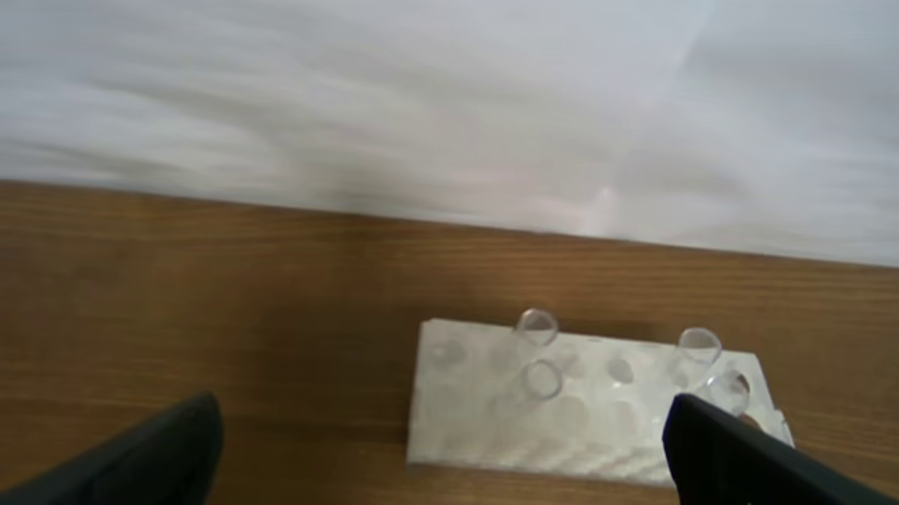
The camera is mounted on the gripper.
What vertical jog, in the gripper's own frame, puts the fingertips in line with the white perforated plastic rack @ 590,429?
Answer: Down: 0.096 m
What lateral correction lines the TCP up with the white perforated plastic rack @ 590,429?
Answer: Right: 0.066 m
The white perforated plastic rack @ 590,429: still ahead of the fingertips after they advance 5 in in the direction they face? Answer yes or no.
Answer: No
